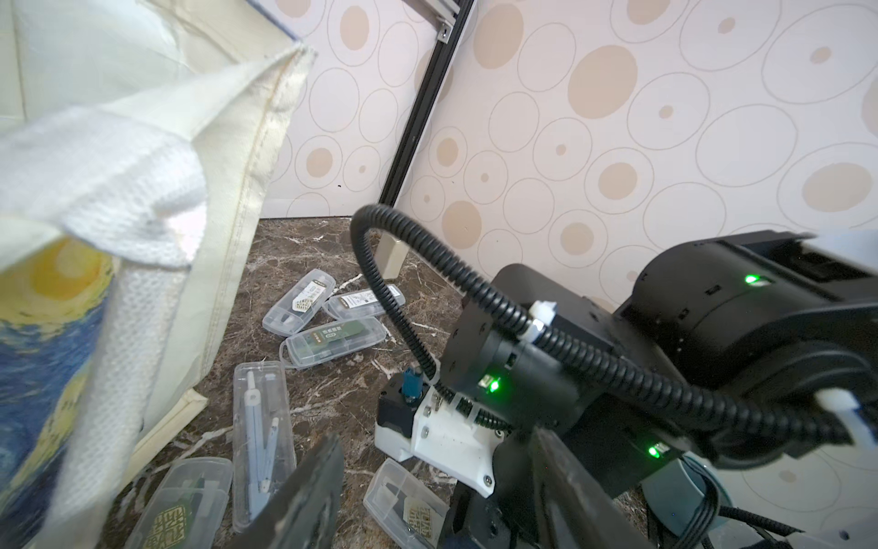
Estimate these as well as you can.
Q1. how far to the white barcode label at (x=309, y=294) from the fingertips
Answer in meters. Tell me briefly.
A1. Around 0.368m to the white barcode label at (x=309, y=294).

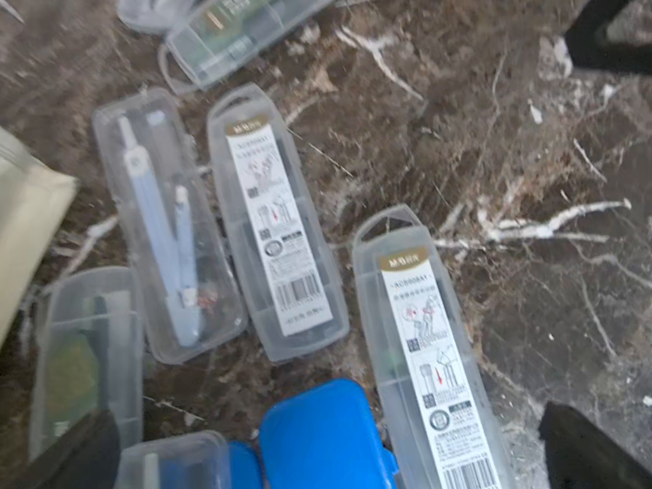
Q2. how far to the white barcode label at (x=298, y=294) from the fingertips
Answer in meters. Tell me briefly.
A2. Around 0.107m to the white barcode label at (x=298, y=294).

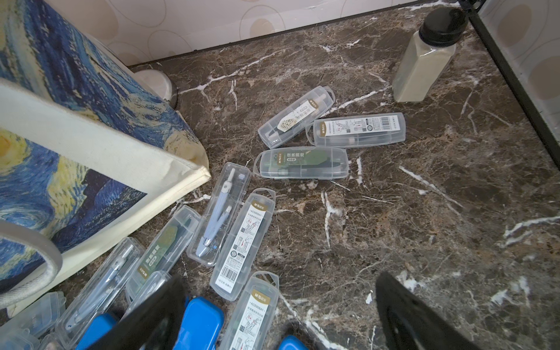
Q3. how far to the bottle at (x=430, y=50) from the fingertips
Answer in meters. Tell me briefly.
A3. Around 0.289m to the bottle at (x=430, y=50).

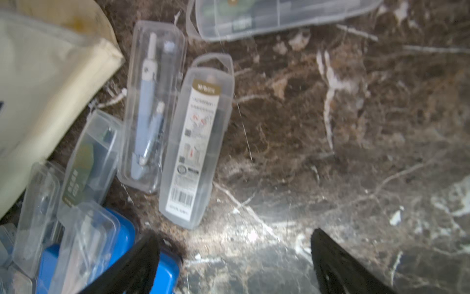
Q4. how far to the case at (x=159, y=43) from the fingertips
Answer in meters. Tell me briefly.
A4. Around 0.156m to the case at (x=159, y=43).

